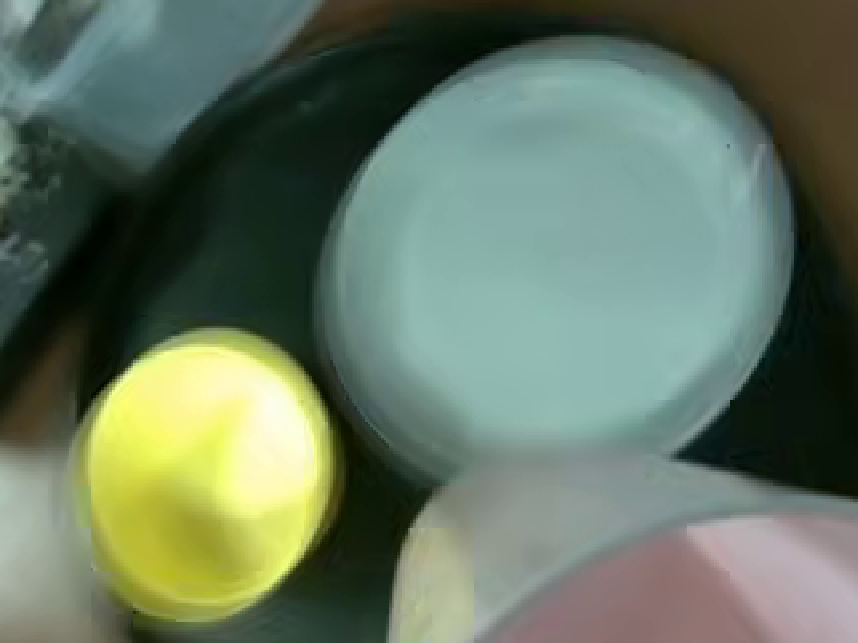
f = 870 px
Jaw opening for the yellow bowl?
A: 7.8 cm
B: 25.4 cm
C: 11.6 cm
D: 17.1 cm
Answer: C
Estimate the camera's range to the yellow bowl.
A: 42.3 cm
B: 18.0 cm
C: 11.8 cm
D: 27.6 cm
Answer: A
